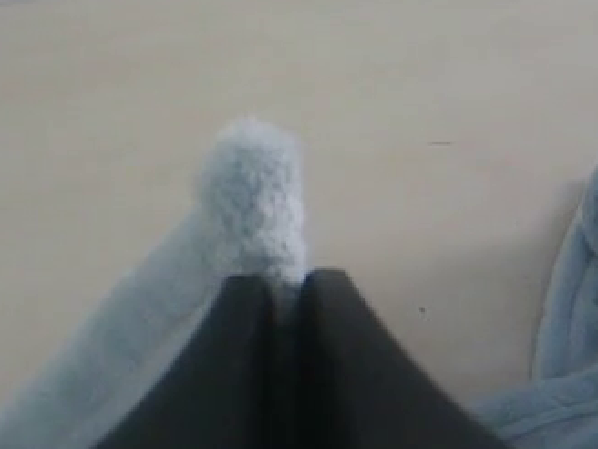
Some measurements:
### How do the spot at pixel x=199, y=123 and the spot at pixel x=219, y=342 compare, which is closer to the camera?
Comparing the spot at pixel x=199, y=123 with the spot at pixel x=219, y=342, the nearer to the camera is the spot at pixel x=219, y=342.

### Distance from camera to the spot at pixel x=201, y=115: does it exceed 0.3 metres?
Yes

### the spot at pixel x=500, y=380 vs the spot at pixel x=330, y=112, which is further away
Between the spot at pixel x=500, y=380 and the spot at pixel x=330, y=112, the greater distance from the camera belongs to the spot at pixel x=330, y=112.

